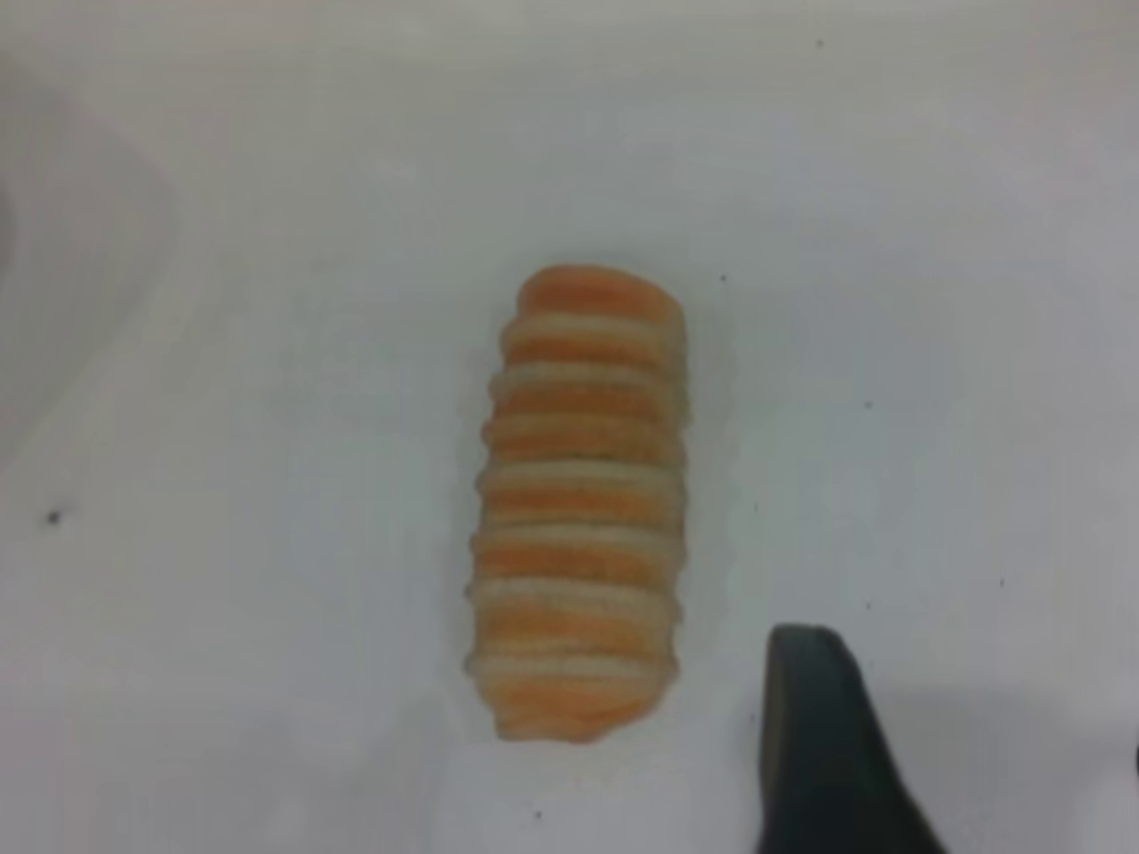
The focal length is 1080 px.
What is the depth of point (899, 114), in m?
0.386
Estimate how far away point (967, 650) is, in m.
0.328
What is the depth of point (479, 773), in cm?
33.0
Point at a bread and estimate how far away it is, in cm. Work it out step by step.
Pixel: (579, 538)
Opposite edges: (564, 740), (598, 268)
Span in the image = √((598 − 564)² + (740 − 268)²) = 473 px
Actual span ≈ 14.2 cm
Depth = focal length × actual span ÷ span in the image = 1080 × 14.2 ÷ 473 = 32.4 cm
